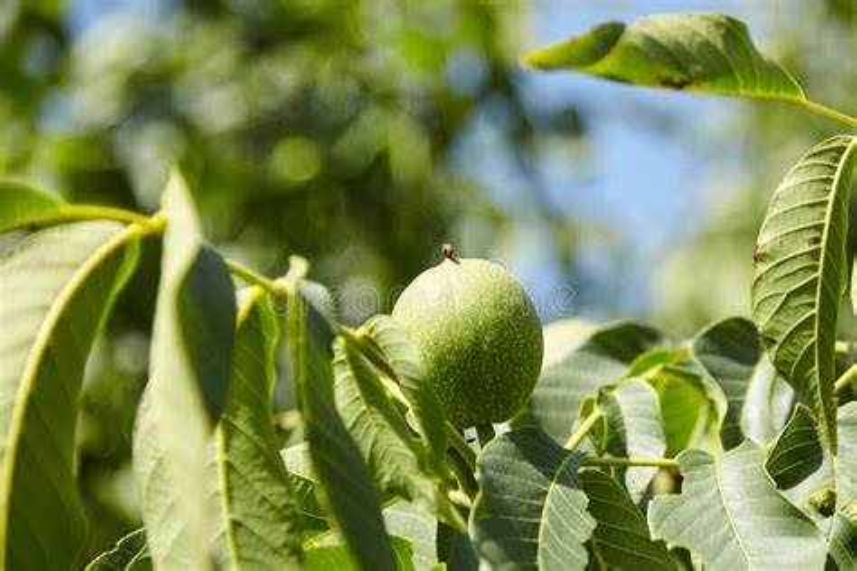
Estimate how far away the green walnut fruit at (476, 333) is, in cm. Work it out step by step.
Edge pixels: (431, 267), (514, 415)
Real span ≈ 4.7 cm
Span in pixels = √((514 - 431)² + (415 - 267)²) = 170 px
Focal length ≈ 2180 px
Distance from the camera = focal length · real span / span in pixels = 2180 · 4.7 / 170 = 60.3 cm
